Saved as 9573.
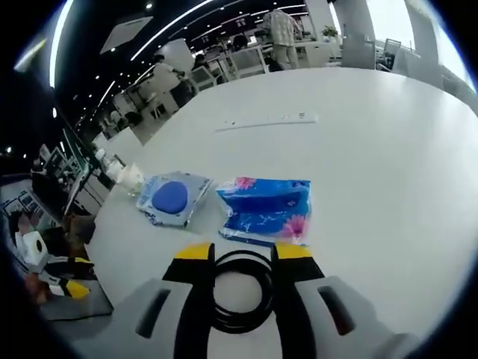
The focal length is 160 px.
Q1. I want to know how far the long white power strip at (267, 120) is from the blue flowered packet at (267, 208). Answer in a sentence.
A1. The vector from the long white power strip at (267, 120) to the blue flowered packet at (267, 208) has a length of 0.269 m.

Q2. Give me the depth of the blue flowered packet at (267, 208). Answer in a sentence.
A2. The image puts the blue flowered packet at (267, 208) at a depth of 0.210 m.

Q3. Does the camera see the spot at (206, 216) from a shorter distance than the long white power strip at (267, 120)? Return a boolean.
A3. true

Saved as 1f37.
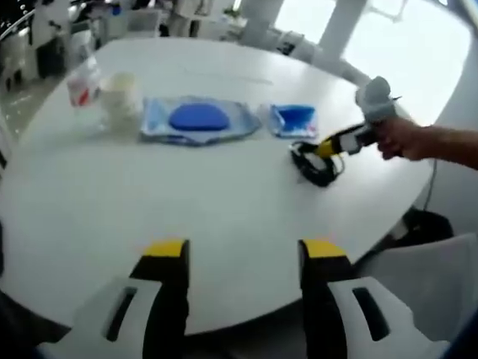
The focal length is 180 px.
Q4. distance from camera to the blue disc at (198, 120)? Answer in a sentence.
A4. The camera sees the blue disc at (198, 120) at a depth of 0.292 m.

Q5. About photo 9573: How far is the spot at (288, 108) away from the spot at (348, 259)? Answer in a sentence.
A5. The segment joining the spot at (288, 108) and the spot at (348, 259) has a length of 0.401 m.

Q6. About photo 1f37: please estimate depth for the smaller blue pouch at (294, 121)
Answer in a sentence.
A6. From where the picture was taken, the smaller blue pouch at (294, 121) is about 0.379 m away.

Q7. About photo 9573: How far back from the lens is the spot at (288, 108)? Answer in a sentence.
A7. The camera sees the spot at (288, 108) at a depth of 0.409 m.

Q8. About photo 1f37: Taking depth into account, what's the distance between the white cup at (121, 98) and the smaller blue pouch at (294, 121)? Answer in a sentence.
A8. The distance separating the white cup at (121, 98) and the smaller blue pouch at (294, 121) is roughly 0.349 m.

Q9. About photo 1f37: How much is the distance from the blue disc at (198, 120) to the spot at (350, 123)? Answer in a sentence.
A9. As the crow flies, the blue disc at (198, 120) to the spot at (350, 123) is 0.557 m.

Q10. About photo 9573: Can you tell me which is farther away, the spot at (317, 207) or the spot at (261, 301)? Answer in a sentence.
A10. From the camera's viewpoint, the farther of the spot at (317, 207) and the spot at (261, 301) is the spot at (317, 207).

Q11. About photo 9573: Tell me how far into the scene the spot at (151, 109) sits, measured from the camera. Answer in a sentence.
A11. The estimated depth of the spot at (151, 109) from the camera is 4.136 m.

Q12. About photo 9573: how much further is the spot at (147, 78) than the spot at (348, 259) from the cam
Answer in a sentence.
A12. Subtracting the depth of the spot at (348, 259) from that of the spot at (147, 78) gives 3.527 m.

